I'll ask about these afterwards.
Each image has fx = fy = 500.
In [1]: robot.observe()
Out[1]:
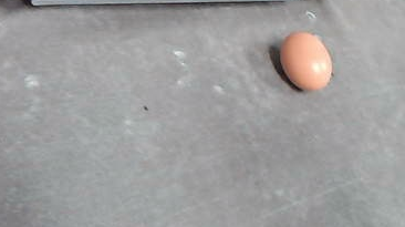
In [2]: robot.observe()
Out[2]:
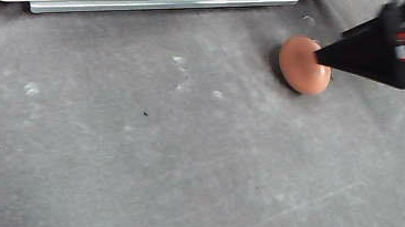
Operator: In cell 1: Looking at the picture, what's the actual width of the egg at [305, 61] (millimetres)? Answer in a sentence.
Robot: A grasp on the egg at [305, 61] requires a jaw opening of about 47mm.
